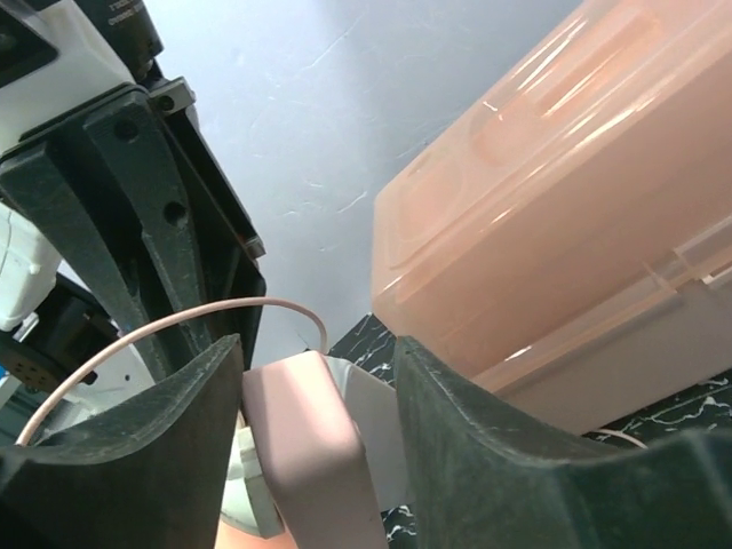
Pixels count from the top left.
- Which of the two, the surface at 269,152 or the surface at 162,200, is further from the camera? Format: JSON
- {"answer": "surface at 269,152"}
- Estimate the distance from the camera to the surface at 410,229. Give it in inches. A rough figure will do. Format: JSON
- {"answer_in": 15}
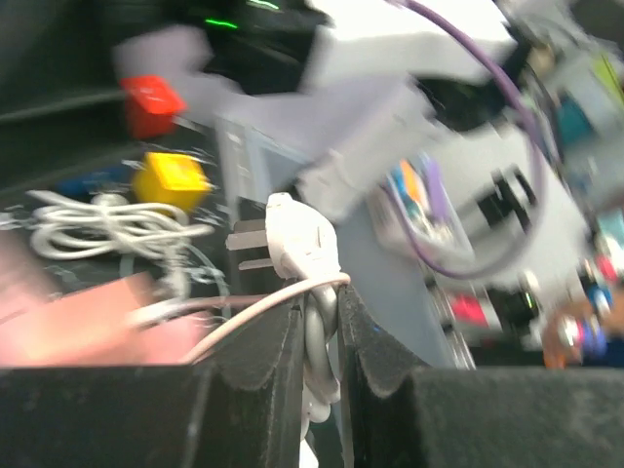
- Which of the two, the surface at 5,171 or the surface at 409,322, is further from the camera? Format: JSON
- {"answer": "surface at 409,322"}
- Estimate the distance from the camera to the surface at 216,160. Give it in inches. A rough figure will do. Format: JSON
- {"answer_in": 28}
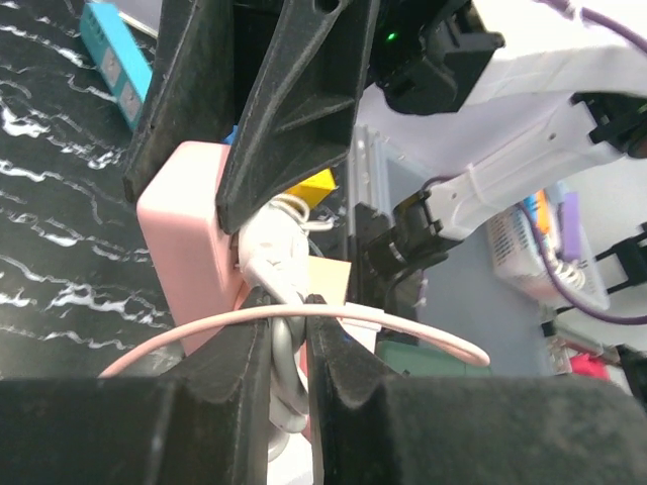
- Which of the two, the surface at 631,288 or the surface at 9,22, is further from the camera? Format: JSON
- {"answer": "surface at 631,288"}
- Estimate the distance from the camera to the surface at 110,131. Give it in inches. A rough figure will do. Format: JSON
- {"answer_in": 19}
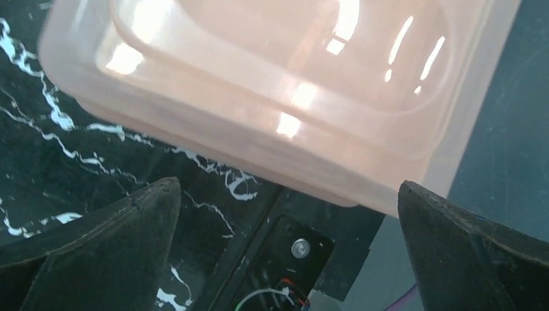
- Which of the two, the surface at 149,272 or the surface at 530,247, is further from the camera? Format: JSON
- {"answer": "surface at 149,272"}
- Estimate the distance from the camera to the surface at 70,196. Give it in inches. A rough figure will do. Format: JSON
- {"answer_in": 13}
